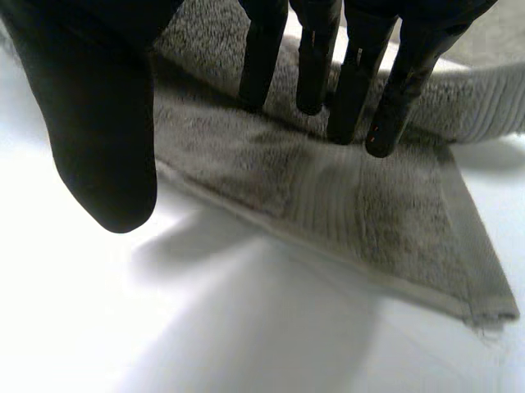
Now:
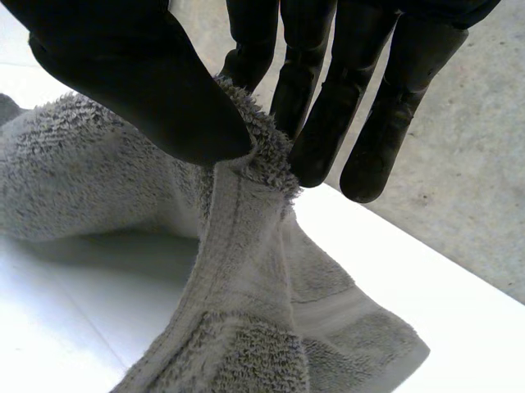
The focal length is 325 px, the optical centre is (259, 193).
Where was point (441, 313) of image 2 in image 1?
out of view
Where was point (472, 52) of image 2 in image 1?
out of view
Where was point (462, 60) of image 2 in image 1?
out of view
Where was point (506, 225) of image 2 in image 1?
out of view
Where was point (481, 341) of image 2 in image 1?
out of view
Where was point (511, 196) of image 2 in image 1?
out of view
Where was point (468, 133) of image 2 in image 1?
out of view
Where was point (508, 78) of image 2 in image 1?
out of view
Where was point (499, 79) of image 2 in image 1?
out of view
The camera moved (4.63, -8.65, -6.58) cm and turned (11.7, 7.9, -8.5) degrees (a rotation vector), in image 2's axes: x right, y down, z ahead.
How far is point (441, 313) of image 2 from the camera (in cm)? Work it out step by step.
In image 1: out of view, so can't triangulate
Estimated depth ≈ 44.3 cm
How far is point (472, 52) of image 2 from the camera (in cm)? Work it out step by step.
In image 1: out of view, so can't triangulate
Estimated depth ≈ 51.5 cm
